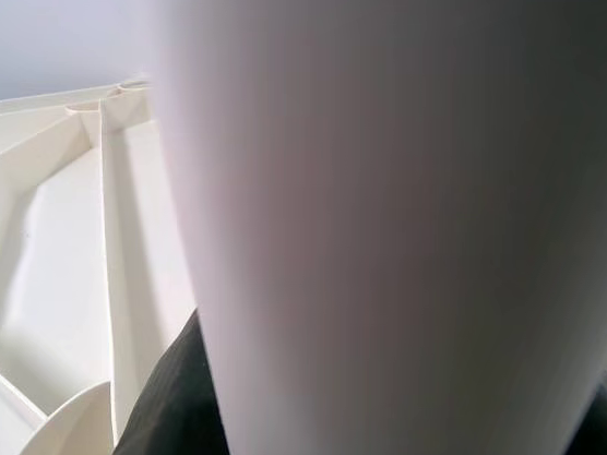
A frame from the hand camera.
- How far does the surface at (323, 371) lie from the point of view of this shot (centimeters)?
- 5.5cm
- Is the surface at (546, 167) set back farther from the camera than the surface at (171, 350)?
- nope
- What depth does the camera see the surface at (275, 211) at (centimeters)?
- 5.1cm
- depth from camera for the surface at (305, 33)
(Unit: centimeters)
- 4.3cm
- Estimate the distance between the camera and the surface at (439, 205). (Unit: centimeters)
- 4.5cm
